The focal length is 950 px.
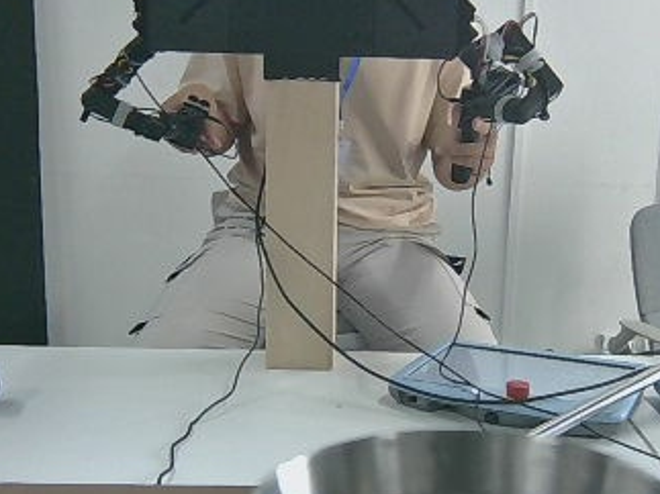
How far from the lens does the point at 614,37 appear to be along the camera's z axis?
253.4 centimetres

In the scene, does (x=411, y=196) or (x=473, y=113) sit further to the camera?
(x=411, y=196)

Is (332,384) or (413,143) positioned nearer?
(332,384)

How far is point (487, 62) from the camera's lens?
129.7cm

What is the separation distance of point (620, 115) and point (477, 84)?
1.386 m

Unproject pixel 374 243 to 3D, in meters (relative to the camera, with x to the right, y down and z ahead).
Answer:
(0.081, -0.005, 1.700)

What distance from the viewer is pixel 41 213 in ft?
8.223

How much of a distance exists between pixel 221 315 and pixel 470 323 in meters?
0.408

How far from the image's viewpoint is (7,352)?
1386mm

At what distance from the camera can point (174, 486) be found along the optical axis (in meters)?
0.708

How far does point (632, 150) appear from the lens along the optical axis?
2.589 meters

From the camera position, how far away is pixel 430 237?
69.04 inches

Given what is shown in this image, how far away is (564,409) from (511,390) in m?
0.065

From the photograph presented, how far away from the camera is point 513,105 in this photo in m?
1.308

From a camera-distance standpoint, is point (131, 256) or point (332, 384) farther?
point (131, 256)

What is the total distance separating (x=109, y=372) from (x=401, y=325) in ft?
1.642

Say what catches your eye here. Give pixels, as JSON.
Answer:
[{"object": "seated person", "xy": [342, 152]}]

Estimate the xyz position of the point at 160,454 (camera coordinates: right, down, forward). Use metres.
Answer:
(-0.183, 0.224, 1.026)
